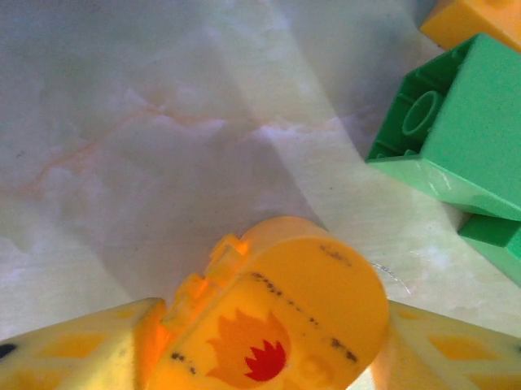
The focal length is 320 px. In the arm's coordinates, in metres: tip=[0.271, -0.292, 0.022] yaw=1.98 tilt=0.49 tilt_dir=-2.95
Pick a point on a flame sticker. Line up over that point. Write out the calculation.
Flame sticker: pixel (252, 345)
Going straight down, the gripper lands at: (264, 294)
Gap right in the image ≈ -0.006 m
Gap up in the image ≈ -0.001 m
Image right, in the arm's axes = (cos(yaw), sin(yaw)) = (cos(1.98), sin(1.98)) = (-0.398, 0.917)
Image up, in the arm's axes = (-sin(yaw), cos(yaw)) = (-0.917, -0.398)
Move = gap right · image right + gap up · image up = -0.006 · (-0.398, 0.917) + (-0.001) · (-0.917, -0.398) = (0.003, -0.005) m
New position = tip + move = (0.271, -0.292) + (0.003, -0.005) = (0.274, -0.297) m
Distance to move = √(0.003² + (-0.005)²) = 0.006 m
Lined up before the move (within 0.02 m)? 0.006 < 0.02, so yes
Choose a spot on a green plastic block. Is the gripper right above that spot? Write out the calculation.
Green plastic block: pixel (492, 236)
Going straight down, the gripper lands at: (264, 294)
Gap right in the image ≈ 0.067 m
Gap up in the image ≈ 0.018 m
Image right, in the arm's axes = (cos(yaw), sin(yaw)) = (cos(1.98), sin(1.98)) = (-0.398, 0.917)
Image up, in the arm's axes = (-sin(yaw), cos(yaw)) = (-0.917, -0.398)
Move = gap right · image right + gap up · image up = 0.067 · (-0.398, 0.917) + 0.018 · (-0.917, -0.398) = (-0.043, 0.054) m
New position = tip + move = (0.271, -0.292) + (-0.043, 0.054) = (0.228, -0.238) m
Distance to move = √((-0.043)² + 0.054²) = 0.069 m
Lined up (within 0.02 m)? 0.069 ≥ 0.02, so no
